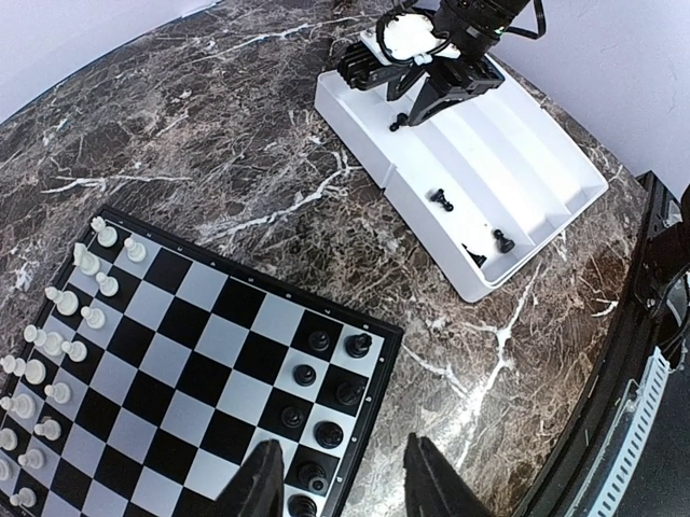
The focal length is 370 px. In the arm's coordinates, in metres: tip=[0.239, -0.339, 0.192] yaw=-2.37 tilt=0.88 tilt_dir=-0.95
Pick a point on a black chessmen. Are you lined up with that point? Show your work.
Black chessmen: at (327, 433)
Where the gripper would land if lowered vertically: (302, 438)
Error right in the picture ≈ 0.016 m
Error up in the picture ≈ 0.004 m
Picture right, in the arm's axes = (cos(yaw), sin(yaw)) = (cos(-2.37), sin(-2.37)) = (-0.717, -0.697)
Picture up, in the arm's axes = (-sin(yaw), cos(yaw)) = (0.697, -0.717)
Move = error right × picture right + error up × picture up = 0.016 × (-0.717, -0.697) + 0.004 × (0.697, -0.717) = (-0.009, -0.014) m
Target = tip + move = (0.239, -0.339) + (-0.009, -0.014) = (0.230, -0.353) m
Distance to move = √((-0.009)² + (-0.014)²) = 0.017 m
Lined up (within 0.02 m)? 0.017 < 0.02, so yes
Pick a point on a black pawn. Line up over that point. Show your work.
Black pawn: at (358, 345)
Where the gripper would land if lowered vertically: (302, 438)
Error right in the picture ≈ 0.039 m
Error up in the picture ≈ 0.068 m
Picture right, in the arm's axes = (cos(yaw), sin(yaw)) = (cos(-2.37), sin(-2.37)) = (-0.717, -0.697)
Picture up, in the arm's axes = (-sin(yaw), cos(yaw)) = (0.697, -0.717)
Move = error right × picture right + error up × picture up = 0.039 × (-0.717, -0.697) + 0.068 × (0.697, -0.717) = (0.019, -0.076) m
Target = tip + move = (0.239, -0.339) + (0.019, -0.076) = (0.258, -0.415) m
Distance to move = √(0.019² + (-0.076)²) = 0.078 m
Lined up already (within 0.02 m)? 0.078 ≥ 0.02, so no
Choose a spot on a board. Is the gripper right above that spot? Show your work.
Board: at (183, 382)
Where the gripper would land if lowered vertically: (302, 438)
Error right in the picture ≈ -0.086 m
Error up in the picture ≈ 0.035 m
Picture right, in the arm's axes = (cos(yaw), sin(yaw)) = (cos(-2.37), sin(-2.37)) = (-0.717, -0.697)
Picture up, in the arm's axes = (-sin(yaw), cos(yaw)) = (0.697, -0.717)
Move = error right × picture right + error up × picture up = -0.086 × (-0.717, -0.697) + 0.035 × (0.697, -0.717) = (0.086, 0.035) m
Target = tip + move = (0.239, -0.339) + (0.086, 0.035) = (0.325, -0.304) m
Distance to move = √(0.086² + 0.035²) = 0.093 m
Lined up (within 0.02 m)? 0.093 ≥ 0.02, so no
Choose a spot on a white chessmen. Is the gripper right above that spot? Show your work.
White chessmen: at (106, 232)
Where the gripper would land if lowered vertically: (302, 438)
Error right in the picture ≈ -0.170 m
Error up in the picture ≈ 0.148 m
Picture right, in the arm's axes = (cos(yaw), sin(yaw)) = (cos(-2.37), sin(-2.37)) = (-0.717, -0.697)
Picture up, in the arm's axes = (-sin(yaw), cos(yaw)) = (0.697, -0.717)
Move = error right × picture right + error up × picture up = -0.170 × (-0.717, -0.697) + 0.148 × (0.697, -0.717) = (0.225, 0.012) m
Target = tip + move = (0.239, -0.339) + (0.225, 0.012) = (0.464, -0.327) m
Distance to move = √(0.225² + 0.012²) = 0.225 m
Lined up (within 0.02 m)? 0.225 ≥ 0.02, so no
